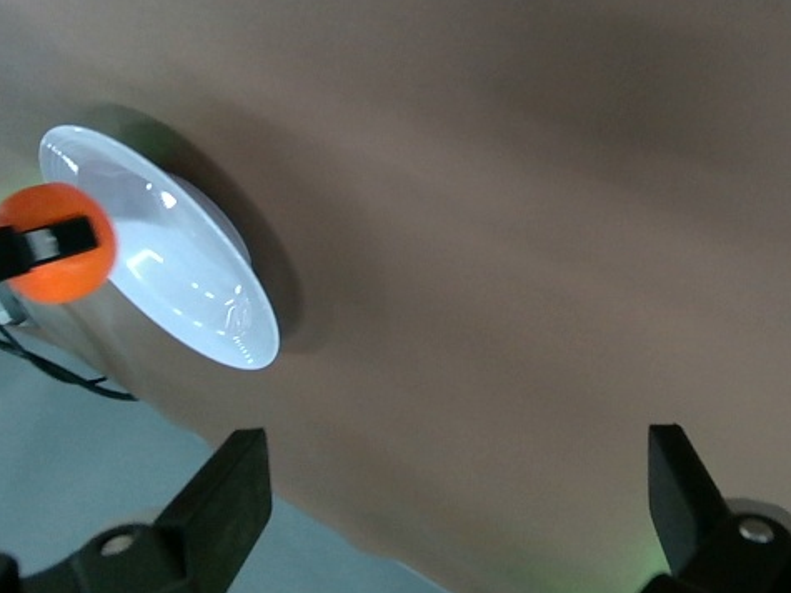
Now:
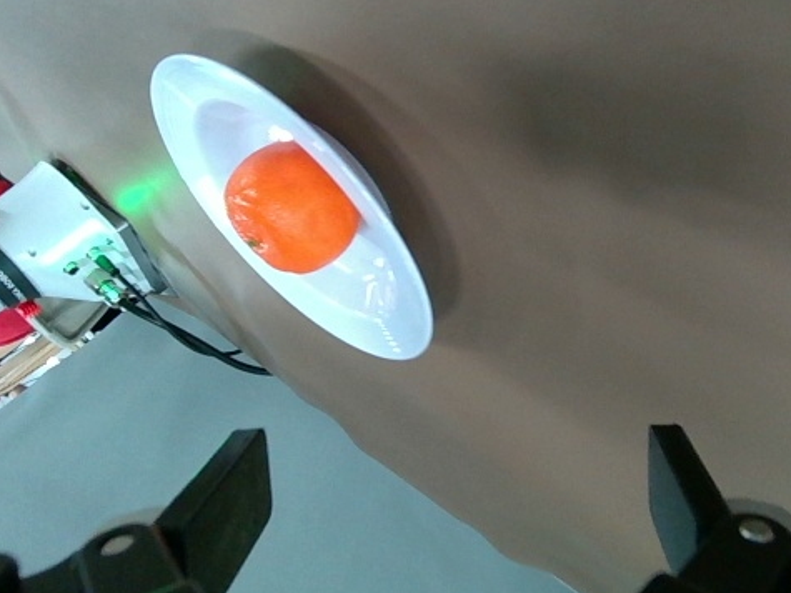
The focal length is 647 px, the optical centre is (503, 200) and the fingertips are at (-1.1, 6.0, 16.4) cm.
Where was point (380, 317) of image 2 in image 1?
[237, 335]
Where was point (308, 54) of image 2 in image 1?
[180, 125]
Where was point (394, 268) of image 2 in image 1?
[247, 292]
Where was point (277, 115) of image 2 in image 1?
[147, 172]
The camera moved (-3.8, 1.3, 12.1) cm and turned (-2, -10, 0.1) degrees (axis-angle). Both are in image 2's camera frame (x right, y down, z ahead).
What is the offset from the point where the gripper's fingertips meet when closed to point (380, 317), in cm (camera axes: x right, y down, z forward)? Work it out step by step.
In image 1: (237, 335)
Lens distortion: small, but the shift is too small to rely on once the turn is undone
Depth by eye ≈ 39.9 cm
Right of the camera = (x − centre x) × depth / focal length = (380 − 503) × 39.9 / 647 = -7.6 cm
Down from the camera = (y − centre y) × depth / focal length = (317 − 200) × 39.9 / 647 = 7.2 cm
From the fingertips = (right, down, depth) − fingertips = (-7.6, 7.2, 39.9) − (-1.1, 6.0, 16.4) = (-6.5, 1.2, 23.5) cm
Is that point where the fingertips would close? no
